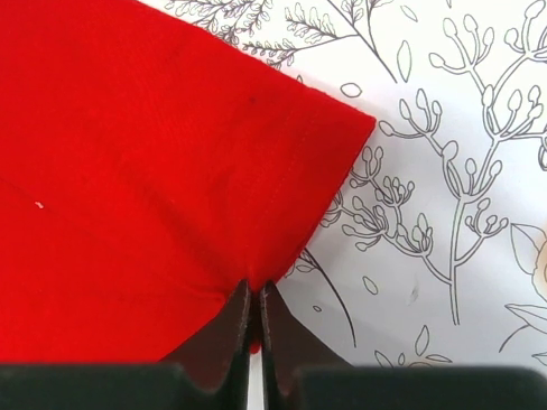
how far the spot at (142, 160) from the spot at (497, 3)
(in inches) Digits only.
Answer:
4.6
what depth is the spot at (82, 105) at
(in inches) Digits only.
Answer:
6.2
depth of the spot at (161, 66)
(in inches) Digits only.
Answer:
5.9
Which is further off, the spot at (142, 160) or the spot at (476, 253)?
Answer:
spot at (142, 160)
How far away does the spot at (497, 3) sit from the point where this was shot, in inches? Digits only.
Answer:
4.9
What's the distance to the spot at (174, 29) from the camera position, in inches? Digits only.
Answer:
5.8
Taking depth into account, what's the distance between the spot at (82, 105) and the spot at (161, 66), in inches? Digits only.
Answer:
1.4
For this image, determine the depth of the spot at (299, 128). (in inches) Digits only.
Answer:
5.5
